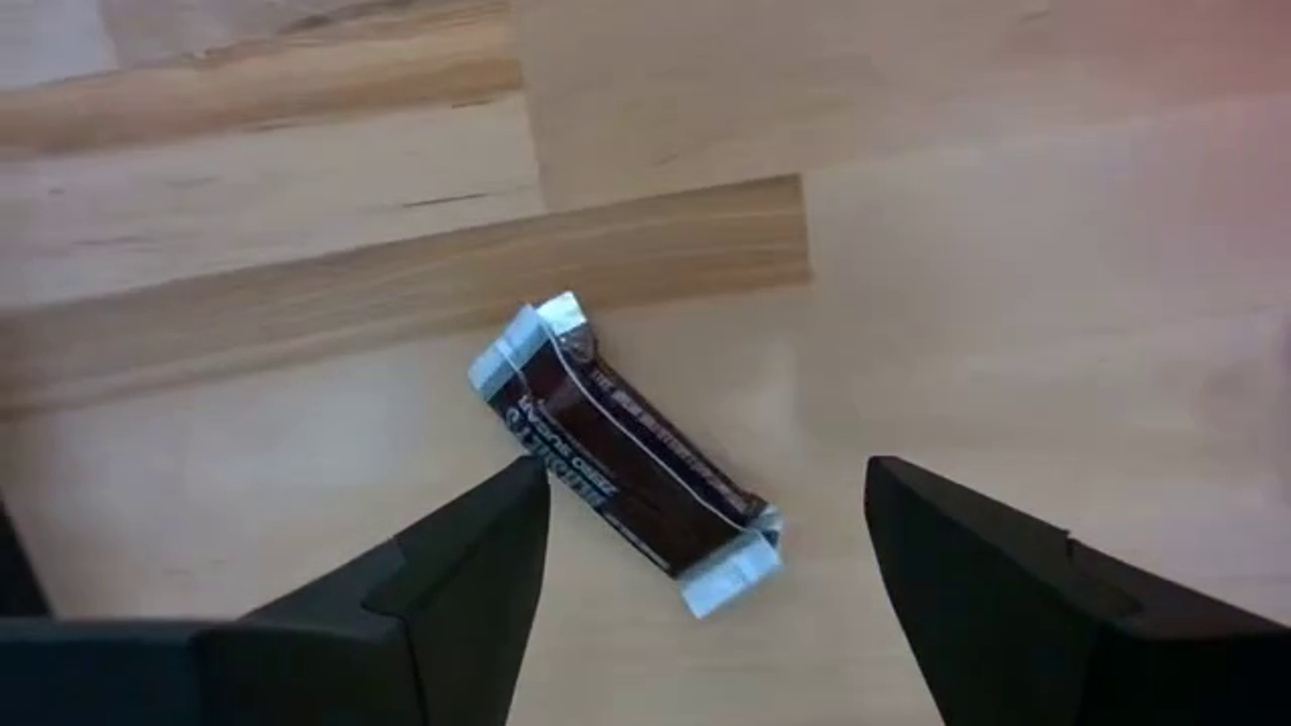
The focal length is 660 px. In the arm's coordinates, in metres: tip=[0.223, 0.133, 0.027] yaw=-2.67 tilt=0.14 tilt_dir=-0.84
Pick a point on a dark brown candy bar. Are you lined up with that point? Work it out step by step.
Dark brown candy bar: at (700, 525)
Going straight down, the gripper lands at: (703, 420)
Gap right in the picture ≈ -0.002 m
Gap up in the picture ≈ -0.021 m
Picture right, in the arm's axes = (cos(yaw), sin(yaw)) = (cos(-2.67), sin(-2.67)) = (-0.891, -0.454)
Picture up, in the arm's axes = (-sin(yaw), cos(yaw)) = (0.454, -0.891)
Move = gap right × picture right + gap up × picture up = -0.002 × (-0.891, -0.454) + (-0.021) × (0.454, -0.891) = (-0.008, 0.020) m
New position = tip + move = (0.223, 0.133) + (-0.008, 0.020) = (0.215, 0.153) m
Length of the move = √((-0.008)² + 0.020²) = 0.022 m
Lined up (within 0.02 m)? 0.022 ≥ 0.02, so no
